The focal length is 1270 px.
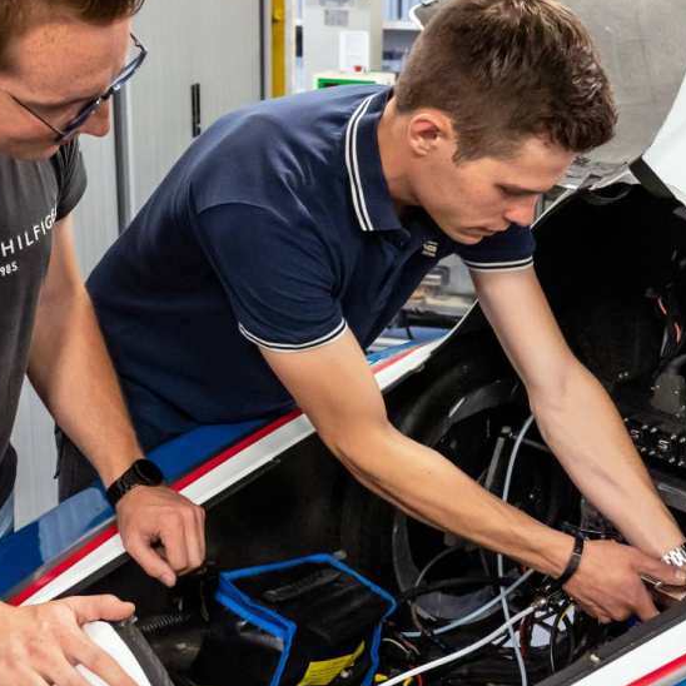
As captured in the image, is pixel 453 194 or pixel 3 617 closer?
pixel 3 617

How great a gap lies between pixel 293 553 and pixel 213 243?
60cm

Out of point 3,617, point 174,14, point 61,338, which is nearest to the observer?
point 3,617

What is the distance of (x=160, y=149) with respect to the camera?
3970mm

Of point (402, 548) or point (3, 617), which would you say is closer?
point (3, 617)

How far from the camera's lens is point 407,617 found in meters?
2.12

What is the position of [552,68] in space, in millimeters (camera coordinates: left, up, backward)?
(-272, 357, -1658)

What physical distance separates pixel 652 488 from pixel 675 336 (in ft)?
1.42

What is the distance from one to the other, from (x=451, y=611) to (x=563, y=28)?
1.03 meters

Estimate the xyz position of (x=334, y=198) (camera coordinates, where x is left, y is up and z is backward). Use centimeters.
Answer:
(1, 21, -184)

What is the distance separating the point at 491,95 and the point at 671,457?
67 cm

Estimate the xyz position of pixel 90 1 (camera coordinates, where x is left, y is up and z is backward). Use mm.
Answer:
(254, 343, -1283)

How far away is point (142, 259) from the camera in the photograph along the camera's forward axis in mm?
2163

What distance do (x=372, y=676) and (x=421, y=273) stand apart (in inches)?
25.6

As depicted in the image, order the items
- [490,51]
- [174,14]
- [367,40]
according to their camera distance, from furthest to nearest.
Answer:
1. [367,40]
2. [174,14]
3. [490,51]

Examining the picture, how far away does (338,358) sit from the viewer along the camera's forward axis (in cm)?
176

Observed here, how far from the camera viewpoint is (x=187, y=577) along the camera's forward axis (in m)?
1.81

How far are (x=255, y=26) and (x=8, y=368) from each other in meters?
2.99

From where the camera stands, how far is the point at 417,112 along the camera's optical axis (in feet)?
5.77

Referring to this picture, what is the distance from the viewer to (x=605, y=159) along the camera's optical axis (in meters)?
2.39

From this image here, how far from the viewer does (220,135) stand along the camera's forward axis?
74.9 inches

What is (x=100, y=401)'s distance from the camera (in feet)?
6.43
